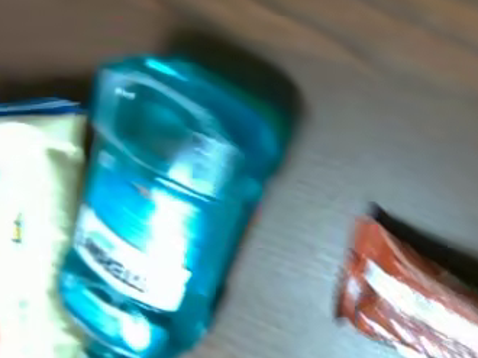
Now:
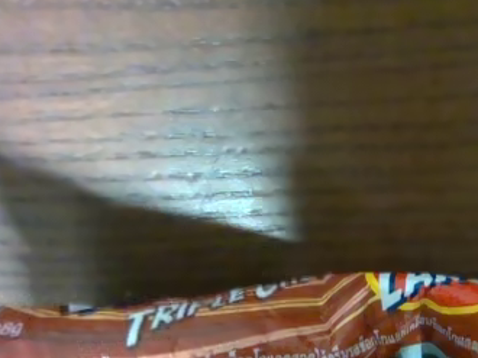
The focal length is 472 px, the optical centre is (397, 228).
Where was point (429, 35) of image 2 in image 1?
out of view
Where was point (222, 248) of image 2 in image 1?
out of view
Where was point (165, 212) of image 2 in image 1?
out of view
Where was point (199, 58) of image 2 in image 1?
out of view
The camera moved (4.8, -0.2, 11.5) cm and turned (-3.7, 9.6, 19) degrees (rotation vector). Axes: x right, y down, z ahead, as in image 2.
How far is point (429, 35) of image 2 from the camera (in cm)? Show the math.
In image 1: out of view, so can't triangulate
Depth ≈ 8.0 cm
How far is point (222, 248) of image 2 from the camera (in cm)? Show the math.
In image 1: out of view, so can't triangulate
Depth ≈ 9.4 cm
